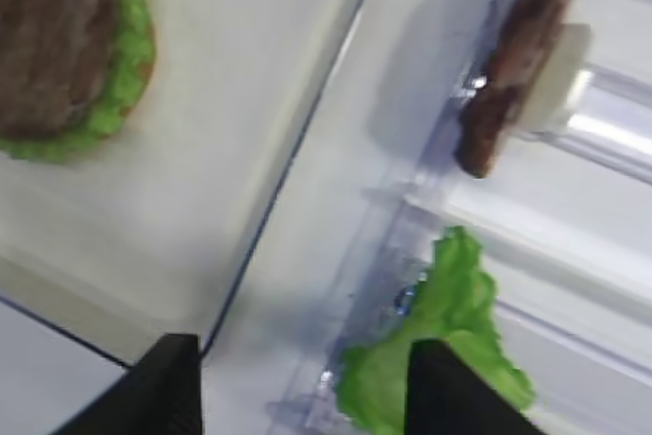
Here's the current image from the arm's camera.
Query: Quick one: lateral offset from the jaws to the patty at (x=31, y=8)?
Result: left: 0.120 meters
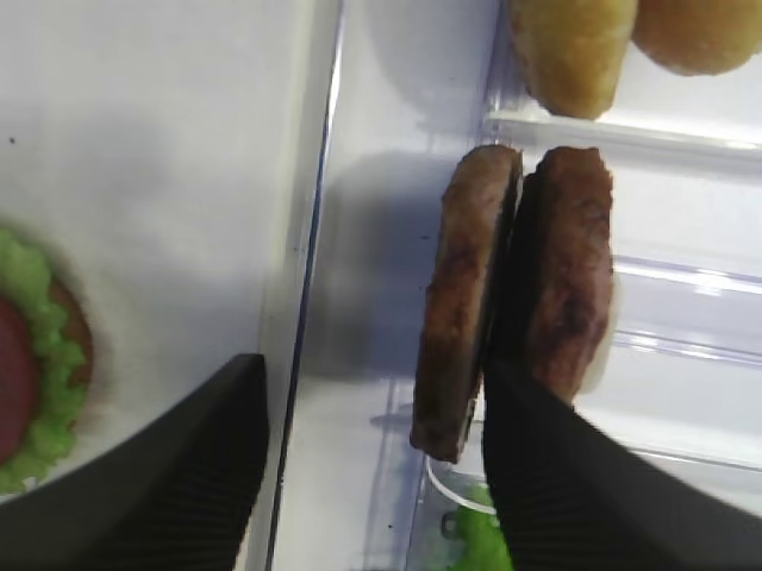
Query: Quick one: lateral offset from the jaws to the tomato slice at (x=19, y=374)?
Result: left: 0.131 meters
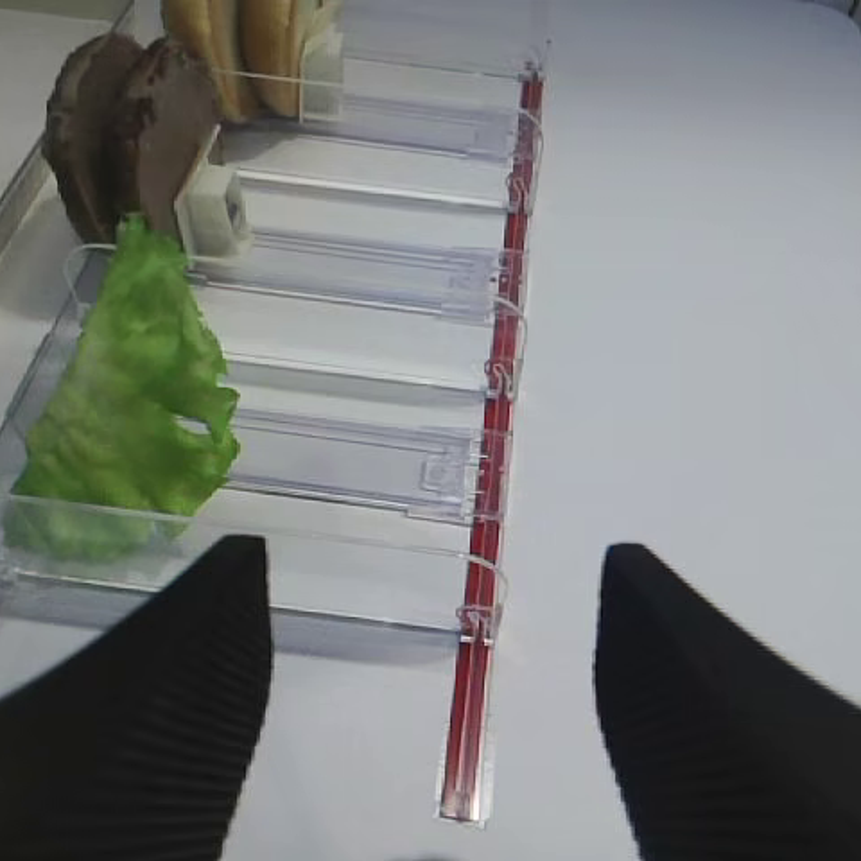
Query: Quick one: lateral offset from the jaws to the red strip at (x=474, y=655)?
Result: right: 0.011 meters
